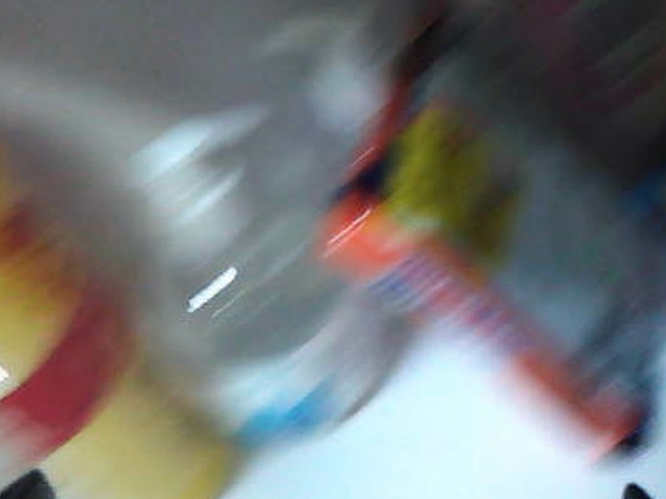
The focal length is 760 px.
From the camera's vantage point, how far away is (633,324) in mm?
313

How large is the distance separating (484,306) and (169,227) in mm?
118

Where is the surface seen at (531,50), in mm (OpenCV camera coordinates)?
(87, -87, 322)

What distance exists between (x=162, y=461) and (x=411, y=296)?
13.1 centimetres

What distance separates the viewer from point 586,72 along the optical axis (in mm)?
335

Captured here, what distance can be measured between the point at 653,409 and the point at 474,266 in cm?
10.9

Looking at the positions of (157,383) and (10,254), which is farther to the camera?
(157,383)

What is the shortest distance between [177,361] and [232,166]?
0.078 metres

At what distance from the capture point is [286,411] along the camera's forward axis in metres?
0.330

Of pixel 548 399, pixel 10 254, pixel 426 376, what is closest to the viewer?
pixel 10 254

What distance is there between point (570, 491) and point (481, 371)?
0.063 metres

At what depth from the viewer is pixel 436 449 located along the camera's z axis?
32.1 centimetres

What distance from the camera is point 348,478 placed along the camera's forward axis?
32.6 centimetres

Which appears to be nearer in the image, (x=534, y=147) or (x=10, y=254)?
(x=10, y=254)

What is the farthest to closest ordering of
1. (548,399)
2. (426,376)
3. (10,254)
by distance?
(426,376), (548,399), (10,254)

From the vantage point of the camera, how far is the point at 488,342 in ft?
0.894

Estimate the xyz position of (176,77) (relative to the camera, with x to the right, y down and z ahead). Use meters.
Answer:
(-0.062, -0.069, 0.307)

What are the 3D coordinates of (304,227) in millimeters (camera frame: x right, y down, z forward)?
(-11, -9, 301)

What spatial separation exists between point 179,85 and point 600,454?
22.3 cm

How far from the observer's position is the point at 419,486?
0.314 m

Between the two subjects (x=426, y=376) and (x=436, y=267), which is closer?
(x=436, y=267)

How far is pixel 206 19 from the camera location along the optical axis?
0.998ft

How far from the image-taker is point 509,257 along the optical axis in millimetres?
271
